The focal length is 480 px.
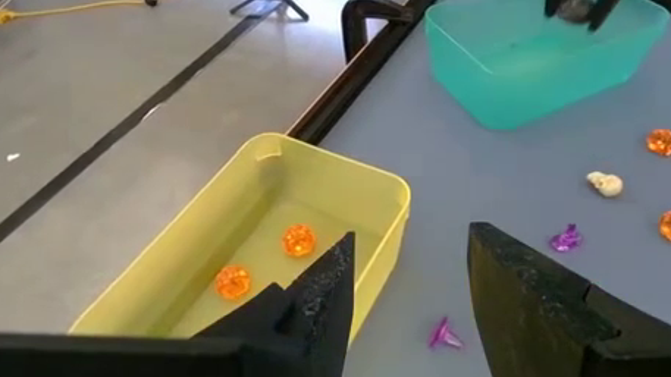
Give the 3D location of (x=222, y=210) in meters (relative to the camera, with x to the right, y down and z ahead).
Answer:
(-0.079, 0.015, 0.338)

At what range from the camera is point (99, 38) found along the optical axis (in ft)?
7.463

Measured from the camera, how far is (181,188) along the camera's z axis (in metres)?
1.567

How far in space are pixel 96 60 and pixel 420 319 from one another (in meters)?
2.252

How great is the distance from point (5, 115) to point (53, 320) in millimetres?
1079

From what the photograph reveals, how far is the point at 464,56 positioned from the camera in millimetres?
390

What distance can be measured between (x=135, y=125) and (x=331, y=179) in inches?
65.62

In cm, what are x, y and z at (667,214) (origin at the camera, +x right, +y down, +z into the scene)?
(24.0, 1.9, 33.2)

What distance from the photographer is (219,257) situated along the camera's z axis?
34.7 centimetres

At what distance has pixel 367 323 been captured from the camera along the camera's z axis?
1.039 ft

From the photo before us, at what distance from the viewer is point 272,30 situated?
2169 millimetres

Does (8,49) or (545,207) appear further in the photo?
(8,49)

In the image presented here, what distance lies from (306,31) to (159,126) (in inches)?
31.05

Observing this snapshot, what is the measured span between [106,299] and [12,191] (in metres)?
1.678

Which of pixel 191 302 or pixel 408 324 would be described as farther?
pixel 191 302

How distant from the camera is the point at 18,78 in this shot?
211.8cm

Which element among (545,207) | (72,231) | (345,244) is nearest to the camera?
(345,244)

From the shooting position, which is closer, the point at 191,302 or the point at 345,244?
the point at 345,244

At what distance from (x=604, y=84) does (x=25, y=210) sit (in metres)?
1.718

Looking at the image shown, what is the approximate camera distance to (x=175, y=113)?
1.833 meters

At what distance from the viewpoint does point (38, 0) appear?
262.0 centimetres

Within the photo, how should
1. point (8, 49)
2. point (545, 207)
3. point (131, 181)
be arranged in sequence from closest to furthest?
1. point (545, 207)
2. point (131, 181)
3. point (8, 49)

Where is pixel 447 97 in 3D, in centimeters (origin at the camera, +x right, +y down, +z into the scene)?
(10.7, -8.7, 44.8)
